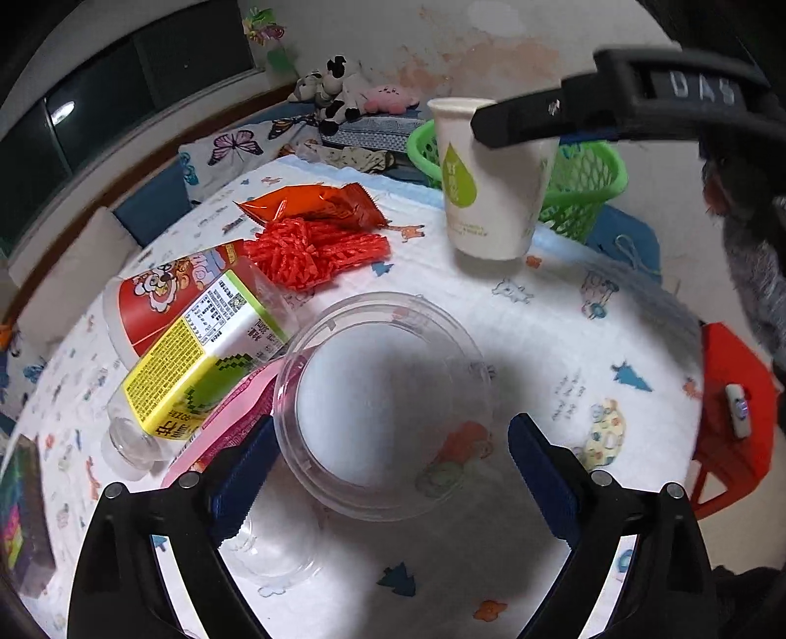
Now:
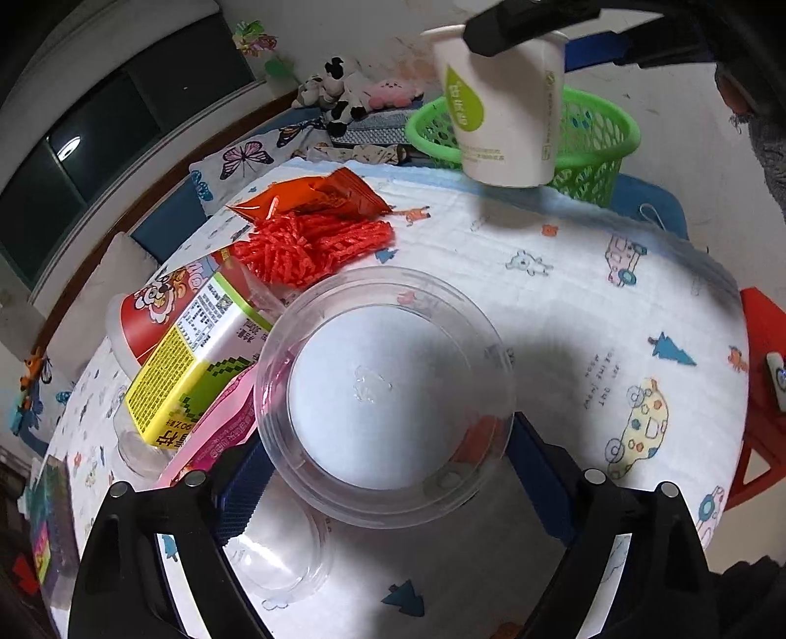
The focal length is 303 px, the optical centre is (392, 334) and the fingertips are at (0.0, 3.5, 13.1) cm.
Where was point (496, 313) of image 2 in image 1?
[480, 333]
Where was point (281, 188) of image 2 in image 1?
[290, 193]
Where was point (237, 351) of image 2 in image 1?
[244, 348]
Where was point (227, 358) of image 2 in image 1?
[234, 354]
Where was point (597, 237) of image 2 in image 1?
[575, 272]
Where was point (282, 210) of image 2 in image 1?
[290, 214]
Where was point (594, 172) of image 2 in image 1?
[579, 209]
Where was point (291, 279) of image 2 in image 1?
[294, 282]
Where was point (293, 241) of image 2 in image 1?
[302, 248]
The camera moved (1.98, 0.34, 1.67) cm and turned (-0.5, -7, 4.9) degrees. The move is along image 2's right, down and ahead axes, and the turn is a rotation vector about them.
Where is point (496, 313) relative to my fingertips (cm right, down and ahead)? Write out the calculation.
Same point in image 1: (480, 333)
Lens distortion: small
With the camera's turn undone = (480, 333) rotated by (0.5, 7, -4.9) degrees = (521, 321)
Parallax in x = 521 - 496 = 25 px
Pixels from centre = 521 - 392 = 129 px
Depth = (focal length * move right - pixels from centre * move ahead) / parallax = (303 * 1.98 - 129 * 1.67) / 25 = (599.94 - 215.43) / 25 = 384.51 / 25 = 15.4 cm
Right of the camera ≈ 5.5 cm
Down from the camera ≈ -1.1 cm
Offset = (right, down, depth) - fingertips = (5.5, -1.1, 15.4) - (0.0, 3.5, 13.1) = (5.5, -4.6, 2.3) cm
Between the fingers? no
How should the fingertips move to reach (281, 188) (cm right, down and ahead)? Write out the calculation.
Same point in image 1: (290, 193)
Lens distortion: large, but it has little effect on this depth
With the camera's turn undone = (290, 193) rotated by (0.5, 7, -4.9) degrees = (318, 202)
Parallax in x = 318 - 281 = 37 px
Pixels from centre = 318 - 392 = -74 px
Depth = (focal length * move right - pixels from centre * move ahead) / parallax = (303 * 1.98 - (-74) * 1.67) / 37 = (599.94 - (-123.58)) / 37 = 723.52 / 37 = 19.6 cm
Right of the camera ≈ -8.3 cm
Down from the camera ≈ -10.8 cm
Offset = (right, down, depth) - fingertips = (-8.3, -10.8, 19.6) - (0.0, 3.5, 13.1) = (-8.3, -14.3, 6.5) cm
Between the fingers? no
